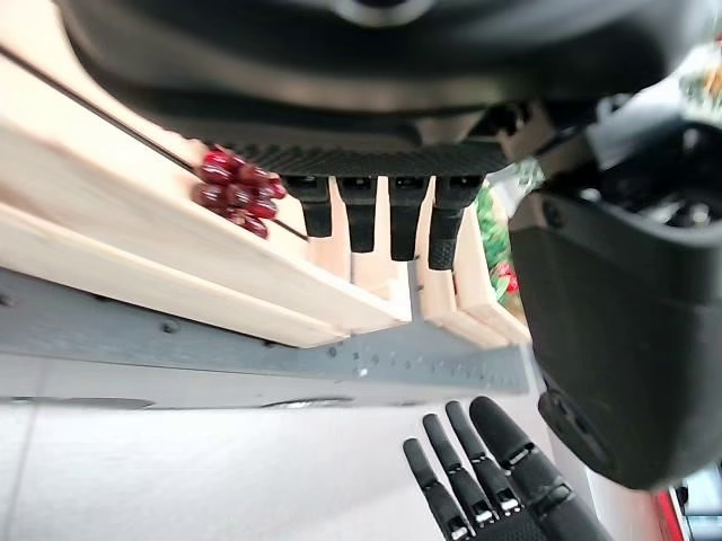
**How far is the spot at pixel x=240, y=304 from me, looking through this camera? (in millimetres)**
It's 265 millimetres away.

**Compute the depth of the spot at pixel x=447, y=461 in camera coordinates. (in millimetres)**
Maybe 231 millimetres.

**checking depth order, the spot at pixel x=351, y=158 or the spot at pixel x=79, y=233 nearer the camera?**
It's the spot at pixel x=351, y=158.

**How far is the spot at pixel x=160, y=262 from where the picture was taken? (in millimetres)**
That's 217 millimetres.

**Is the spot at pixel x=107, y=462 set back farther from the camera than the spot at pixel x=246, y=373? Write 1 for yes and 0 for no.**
1

